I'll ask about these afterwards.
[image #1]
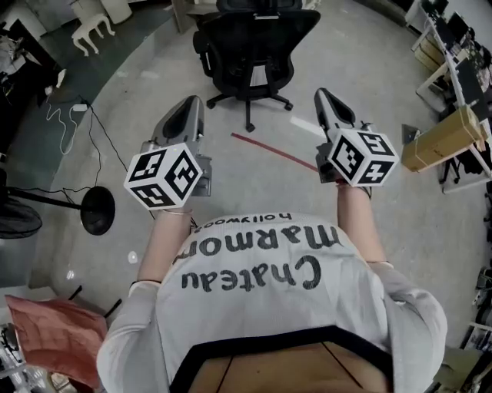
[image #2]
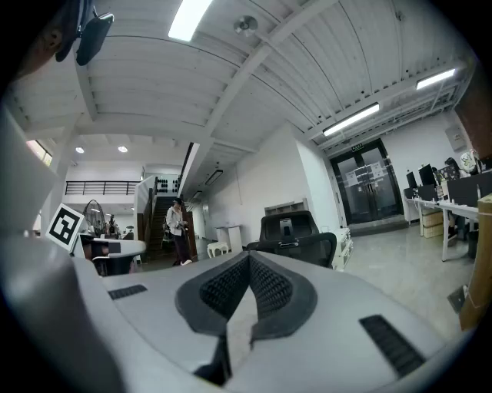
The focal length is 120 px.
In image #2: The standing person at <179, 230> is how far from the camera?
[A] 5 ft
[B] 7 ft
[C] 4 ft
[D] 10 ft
[B]
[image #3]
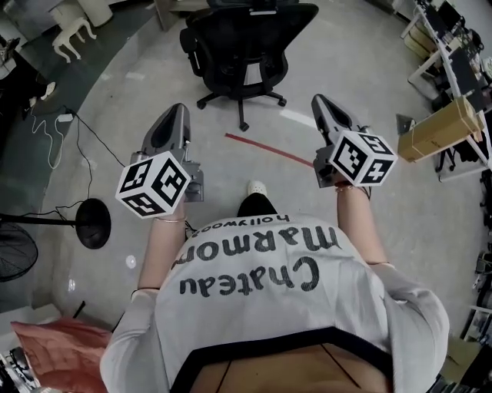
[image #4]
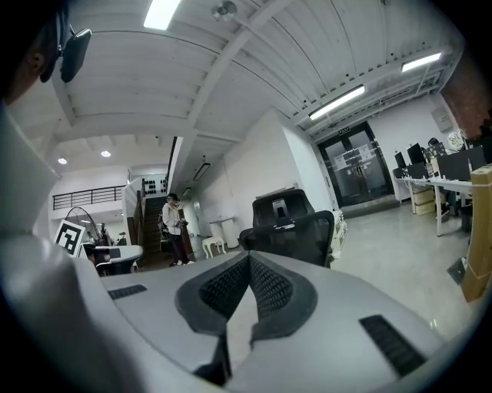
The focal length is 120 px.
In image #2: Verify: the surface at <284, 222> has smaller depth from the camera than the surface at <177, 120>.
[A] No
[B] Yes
[B]
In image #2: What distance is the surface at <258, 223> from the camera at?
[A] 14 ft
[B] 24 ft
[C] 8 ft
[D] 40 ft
[C]
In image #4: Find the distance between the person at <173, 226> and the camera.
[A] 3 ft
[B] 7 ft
[B]
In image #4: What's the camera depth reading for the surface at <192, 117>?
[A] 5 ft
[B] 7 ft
[A]
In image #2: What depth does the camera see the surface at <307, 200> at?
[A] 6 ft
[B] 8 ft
[A]
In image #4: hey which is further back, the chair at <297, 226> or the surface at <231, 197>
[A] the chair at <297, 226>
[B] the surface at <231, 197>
[B]
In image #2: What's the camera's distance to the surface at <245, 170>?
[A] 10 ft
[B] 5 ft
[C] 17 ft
[A]
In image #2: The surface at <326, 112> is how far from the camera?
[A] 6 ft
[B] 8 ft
[A]
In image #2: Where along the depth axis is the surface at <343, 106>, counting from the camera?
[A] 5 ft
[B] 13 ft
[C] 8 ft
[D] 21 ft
[A]
